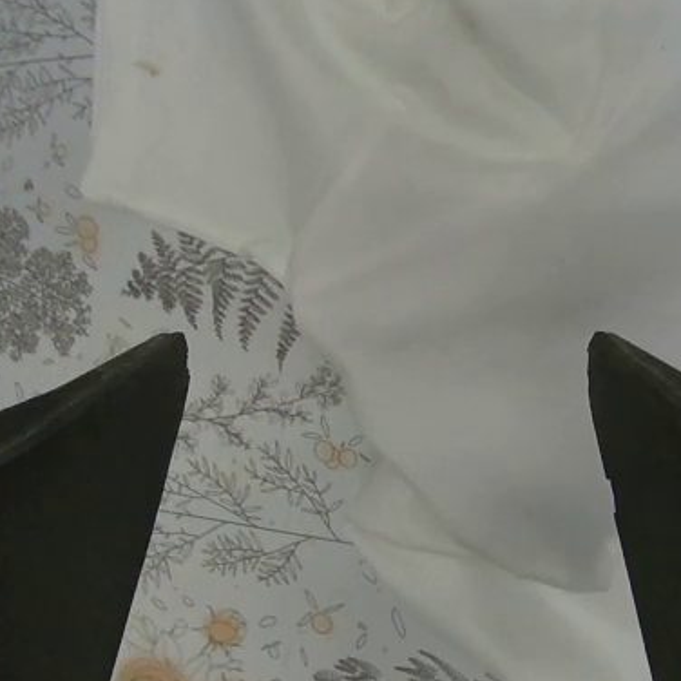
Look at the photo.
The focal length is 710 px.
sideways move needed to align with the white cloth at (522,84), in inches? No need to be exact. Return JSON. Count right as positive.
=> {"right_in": 2}
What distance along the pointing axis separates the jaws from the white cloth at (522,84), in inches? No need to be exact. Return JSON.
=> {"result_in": 6}
